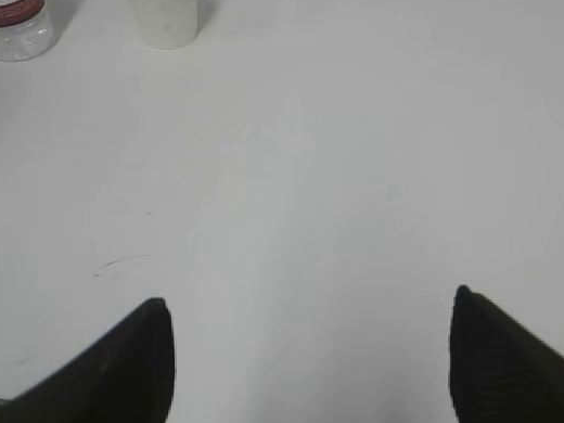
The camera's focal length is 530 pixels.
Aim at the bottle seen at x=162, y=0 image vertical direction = Up
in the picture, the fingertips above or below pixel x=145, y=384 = Above
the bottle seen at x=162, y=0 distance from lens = 45.3 centimeters
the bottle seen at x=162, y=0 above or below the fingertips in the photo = Above
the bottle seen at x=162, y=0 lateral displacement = Left by 12.0 centimeters
